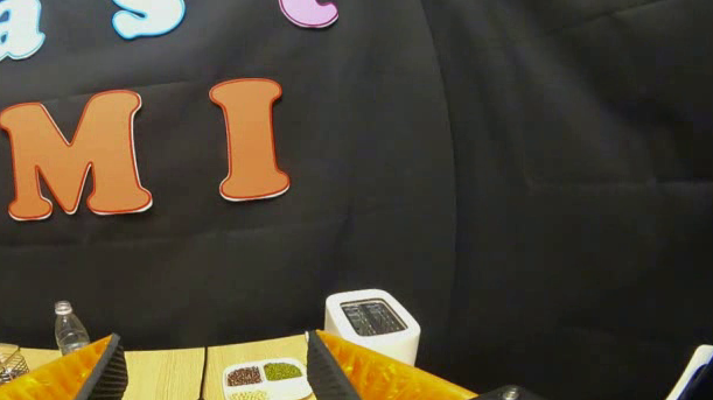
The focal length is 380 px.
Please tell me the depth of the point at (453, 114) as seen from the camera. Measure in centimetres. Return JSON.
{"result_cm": 105.9}
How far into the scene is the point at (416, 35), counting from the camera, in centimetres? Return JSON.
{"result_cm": 101.4}
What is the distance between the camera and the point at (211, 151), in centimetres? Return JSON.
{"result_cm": 79.8}
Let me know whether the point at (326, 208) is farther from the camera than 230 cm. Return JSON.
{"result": false}
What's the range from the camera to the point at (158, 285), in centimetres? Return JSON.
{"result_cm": 76.1}
